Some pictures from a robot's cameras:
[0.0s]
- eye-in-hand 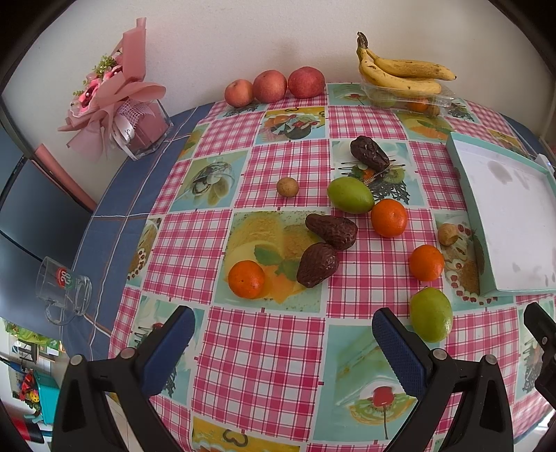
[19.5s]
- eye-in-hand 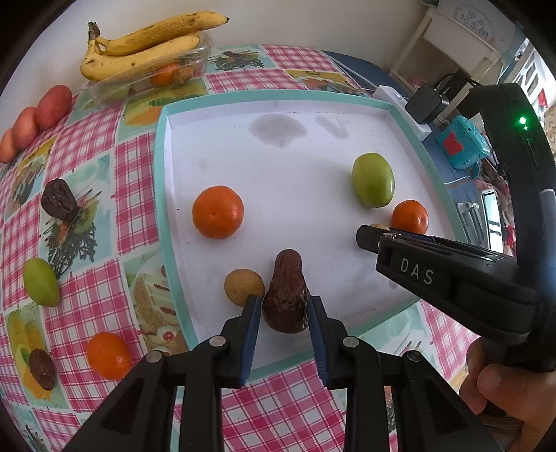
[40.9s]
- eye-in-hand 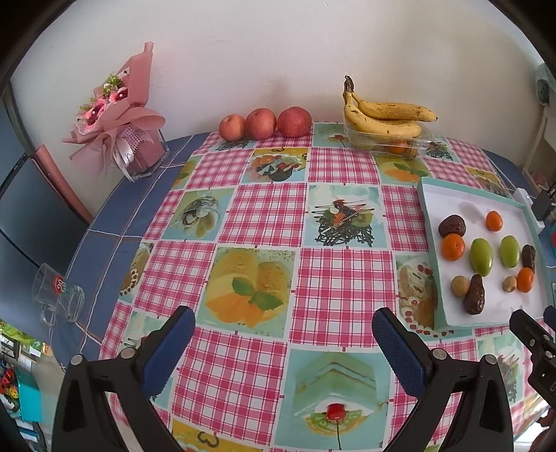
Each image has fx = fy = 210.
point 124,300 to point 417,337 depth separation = 20 cm.
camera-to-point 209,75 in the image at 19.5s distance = 22 cm.
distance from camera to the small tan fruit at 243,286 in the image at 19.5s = 13 cm.
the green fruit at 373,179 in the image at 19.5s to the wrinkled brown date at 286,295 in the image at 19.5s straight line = 12 cm.
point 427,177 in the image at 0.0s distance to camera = 22 cm.
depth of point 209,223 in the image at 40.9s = 33 cm.
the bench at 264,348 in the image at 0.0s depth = 18 cm.
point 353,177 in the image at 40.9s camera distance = 33 cm.
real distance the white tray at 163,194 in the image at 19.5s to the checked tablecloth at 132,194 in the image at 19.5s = 5 cm.
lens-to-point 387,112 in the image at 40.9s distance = 32 cm.
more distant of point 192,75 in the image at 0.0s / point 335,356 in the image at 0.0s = Point 192,75 in the image at 0.0s.
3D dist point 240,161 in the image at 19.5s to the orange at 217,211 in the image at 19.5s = 7 cm.
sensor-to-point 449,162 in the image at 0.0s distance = 22 cm.
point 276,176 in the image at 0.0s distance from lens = 28 cm.
